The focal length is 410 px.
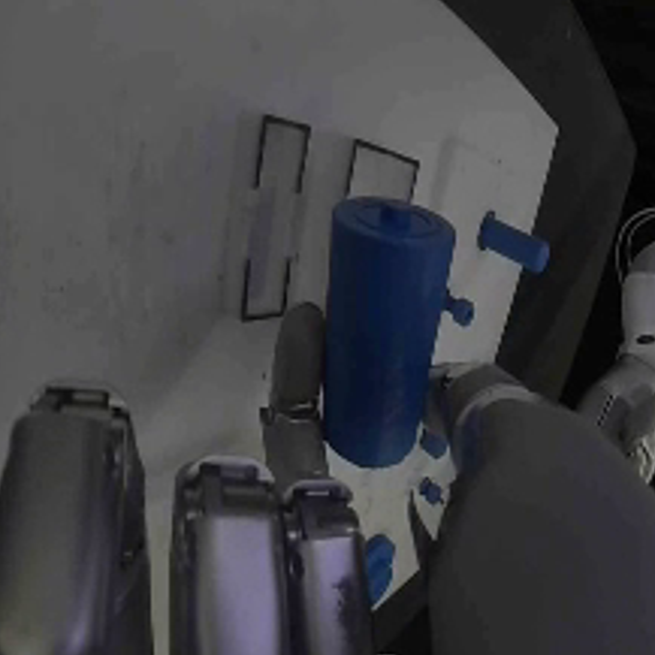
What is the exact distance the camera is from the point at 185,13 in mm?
109

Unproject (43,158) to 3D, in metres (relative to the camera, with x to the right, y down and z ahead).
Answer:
(-0.077, -0.040, 0.095)

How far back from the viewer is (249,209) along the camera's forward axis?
0.13 meters

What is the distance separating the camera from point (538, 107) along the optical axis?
0.870ft

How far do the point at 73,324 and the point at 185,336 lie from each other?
40 millimetres

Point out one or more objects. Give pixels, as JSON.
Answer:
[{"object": "blue cylinder", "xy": [381, 324]}]

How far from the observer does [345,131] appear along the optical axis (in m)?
0.16

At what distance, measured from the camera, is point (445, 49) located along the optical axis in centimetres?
18.4

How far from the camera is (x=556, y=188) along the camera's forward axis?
0.34 metres

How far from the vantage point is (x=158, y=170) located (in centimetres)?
12.0

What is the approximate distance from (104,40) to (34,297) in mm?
60

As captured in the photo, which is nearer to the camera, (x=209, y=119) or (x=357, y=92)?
(x=209, y=119)

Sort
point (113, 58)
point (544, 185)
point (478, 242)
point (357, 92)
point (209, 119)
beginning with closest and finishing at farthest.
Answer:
point (113, 58), point (209, 119), point (357, 92), point (478, 242), point (544, 185)

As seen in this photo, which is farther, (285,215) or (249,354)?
(249,354)

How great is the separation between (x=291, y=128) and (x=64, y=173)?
7.0 cm

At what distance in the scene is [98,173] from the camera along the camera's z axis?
0.11 metres

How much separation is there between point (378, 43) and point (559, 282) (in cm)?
36.5

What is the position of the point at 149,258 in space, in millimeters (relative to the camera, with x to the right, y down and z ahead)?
(-57, -19, 126)
